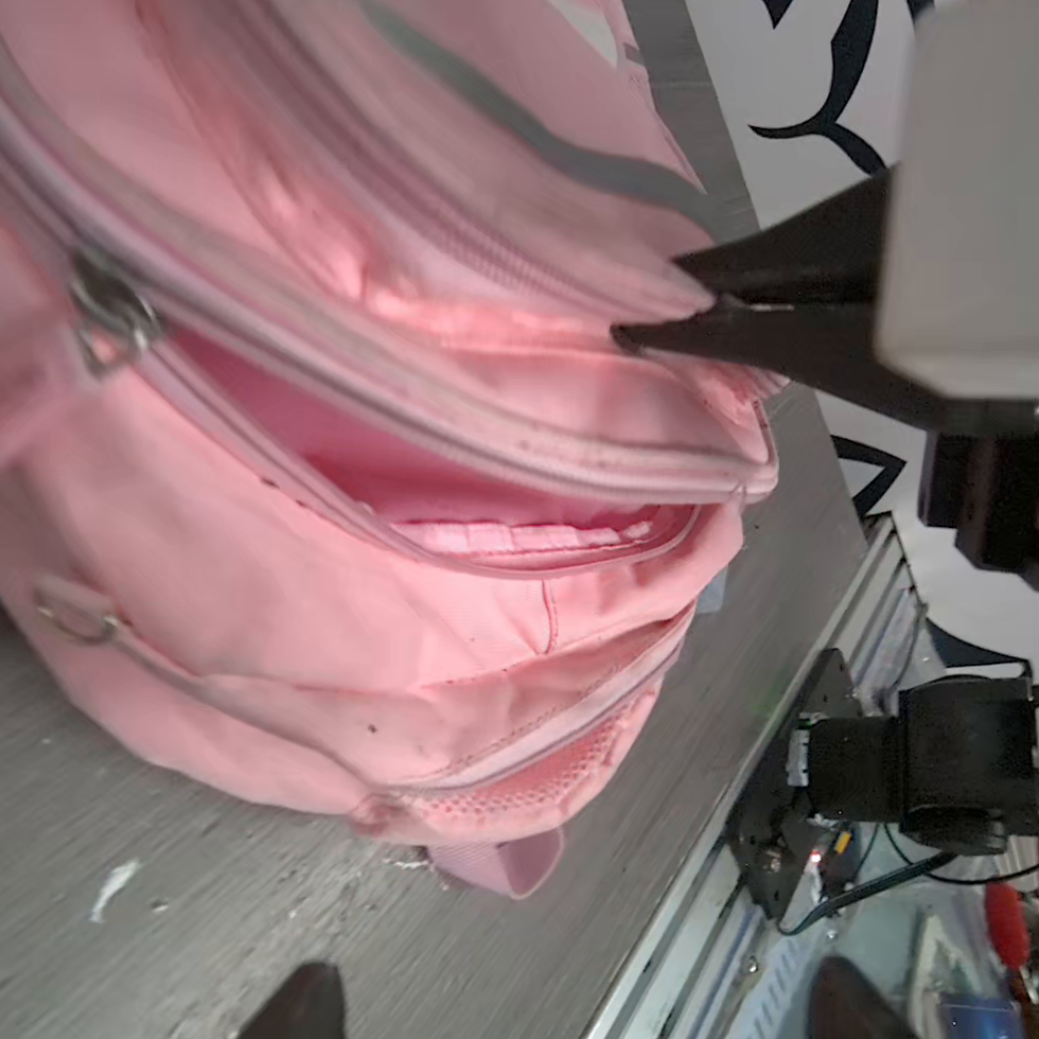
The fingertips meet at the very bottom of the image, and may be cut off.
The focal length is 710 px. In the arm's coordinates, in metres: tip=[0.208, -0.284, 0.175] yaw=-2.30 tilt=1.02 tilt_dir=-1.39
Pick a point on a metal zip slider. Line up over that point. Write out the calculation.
Metal zip slider: pixel (121, 328)
Spot straight below the gripper: (154, 910)
Error right in the picture ≈ -0.055 m
Error up in the picture ≈ 0.088 m
Picture right, in the arm's axes = (cos(yaw), sin(yaw)) = (cos(-2.30), sin(-2.30)) = (-0.666, -0.746)
Picture up, in the arm's axes = (-sin(yaw), cos(yaw)) = (0.746, -0.666)
Move = error right × picture right + error up × picture up = -0.055 × (-0.666, -0.746) + 0.088 × (0.746, -0.666) = (0.102, -0.018) m
Target = tip + move = (0.208, -0.284) + (0.102, -0.018) = (0.310, -0.302) m
Distance to move = √(0.102² + (-0.018)²) = 0.104 m
Lined up already (within 0.02 m)? 0.104 ≥ 0.02, so no
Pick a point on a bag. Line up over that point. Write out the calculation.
Bag: pixel (213, 270)
Spot straight below the gripper: (154, 910)
Error right in the picture ≈ -0.046 m, after correcting for the viewing angle (in raw pixels, the point is right of the landing spot)
Error up in the picture ≈ 0.095 m
Picture right, in the arm's axes = (cos(yaw), sin(yaw)) = (cos(-2.30), sin(-2.30)) = (-0.666, -0.746)
Picture up, in the arm's axes = (-sin(yaw), cos(yaw)) = (0.746, -0.666)
Move = error right × picture right + error up × picture up = -0.046 × (-0.666, -0.746) + 0.095 × (0.746, -0.666) = (0.102, -0.029) m
Target = tip + move = (0.208, -0.284) + (0.102, -0.029) = (0.310, -0.313) m
Distance to move = √(0.102² + (-0.029)²) = 0.106 m
Lined up already (within 0.02 m)? 0.106 ≥ 0.02, so no
